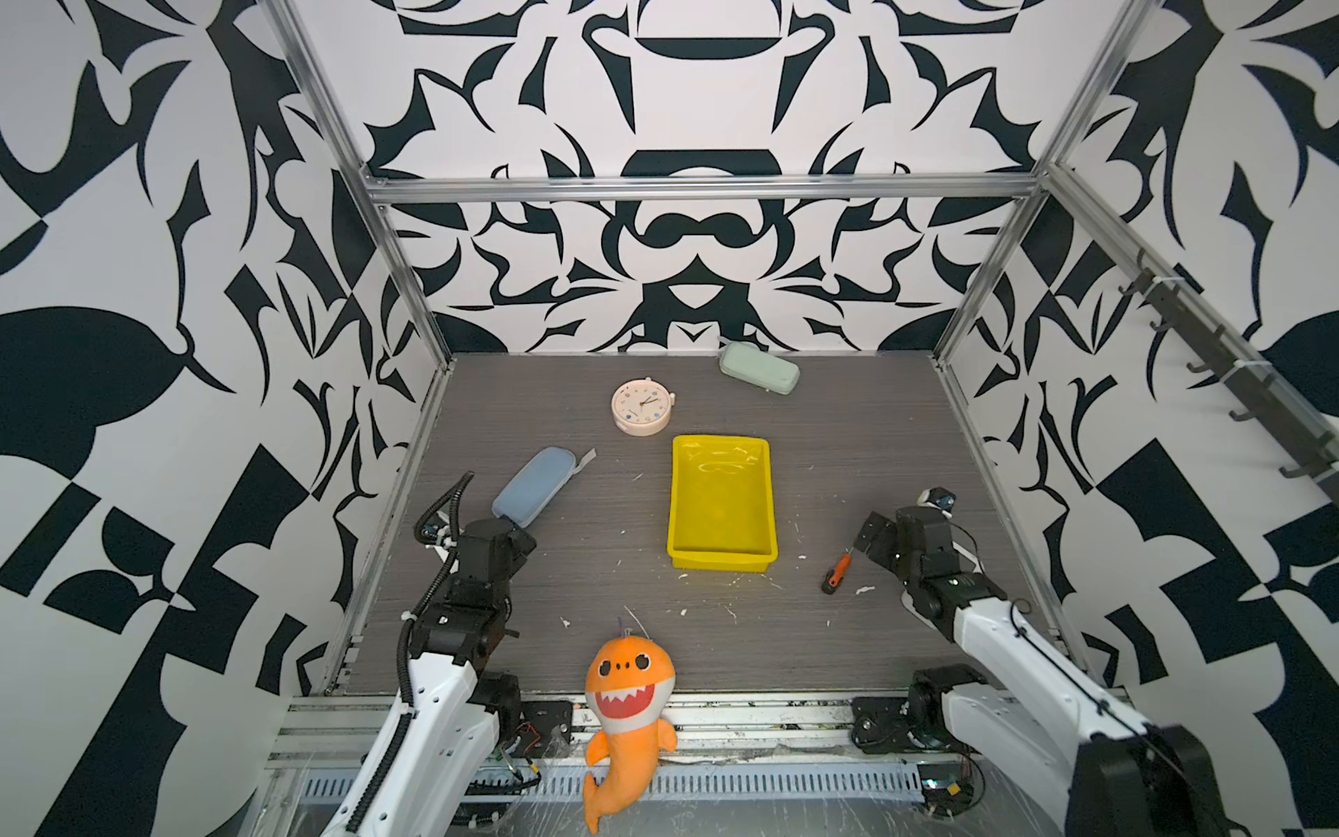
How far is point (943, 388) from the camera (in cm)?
121.2
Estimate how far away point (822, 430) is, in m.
1.104
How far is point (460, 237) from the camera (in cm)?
104.7
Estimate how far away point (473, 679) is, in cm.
55.4
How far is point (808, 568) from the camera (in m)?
0.911
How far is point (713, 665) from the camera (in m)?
0.815
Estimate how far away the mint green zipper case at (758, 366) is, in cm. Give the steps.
True size ≈ 19.6 cm
Edges: (719, 350), (798, 383)
Size in the image = √((798 - 719)² + (383 - 350)²) = 86 px
Focal length ≈ 530 px
Depth = focal length · true size / size in the image = 530 · 19.6 / 86 = 120.8 cm
